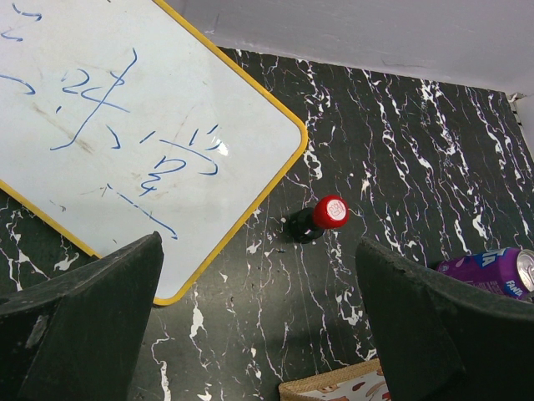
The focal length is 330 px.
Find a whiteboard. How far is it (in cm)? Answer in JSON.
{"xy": [125, 117], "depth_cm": 27.6}
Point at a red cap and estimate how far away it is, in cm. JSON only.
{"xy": [329, 213], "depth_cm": 34.0}
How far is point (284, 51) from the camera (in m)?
0.492
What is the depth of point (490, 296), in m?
0.079
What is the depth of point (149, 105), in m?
0.275
